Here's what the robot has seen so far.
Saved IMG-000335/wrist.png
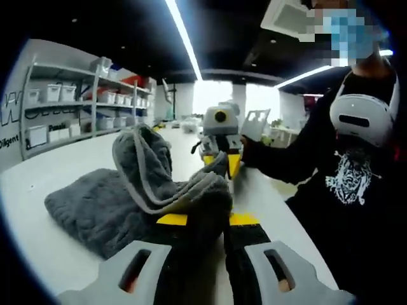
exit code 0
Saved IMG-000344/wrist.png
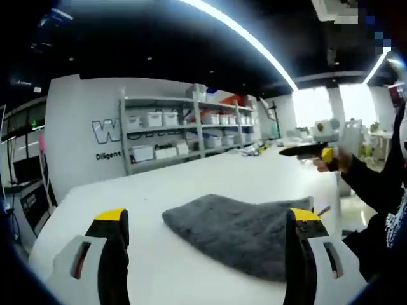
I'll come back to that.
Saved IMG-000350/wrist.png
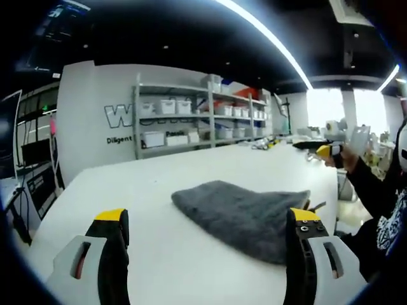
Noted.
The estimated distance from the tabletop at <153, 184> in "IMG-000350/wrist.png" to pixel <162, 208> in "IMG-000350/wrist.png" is 19.6cm.
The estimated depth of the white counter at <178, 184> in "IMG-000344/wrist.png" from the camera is 63.1cm.
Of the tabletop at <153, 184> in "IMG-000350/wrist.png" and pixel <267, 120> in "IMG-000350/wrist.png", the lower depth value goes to the tabletop at <153, 184> in "IMG-000350/wrist.png".
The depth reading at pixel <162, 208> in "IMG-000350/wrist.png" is 32.6cm.
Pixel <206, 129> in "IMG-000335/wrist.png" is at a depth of 29.4cm.
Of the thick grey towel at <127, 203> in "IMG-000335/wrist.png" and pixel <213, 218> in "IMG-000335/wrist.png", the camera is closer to pixel <213, 218> in "IMG-000335/wrist.png".
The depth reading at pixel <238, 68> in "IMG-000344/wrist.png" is 305.0cm.
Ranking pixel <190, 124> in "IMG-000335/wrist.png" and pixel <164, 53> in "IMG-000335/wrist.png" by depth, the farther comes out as pixel <164, 53> in "IMG-000335/wrist.png".
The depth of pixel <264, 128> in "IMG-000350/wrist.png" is 457.3cm.
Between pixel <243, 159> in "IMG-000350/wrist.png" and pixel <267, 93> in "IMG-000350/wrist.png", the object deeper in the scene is pixel <267, 93> in "IMG-000350/wrist.png".
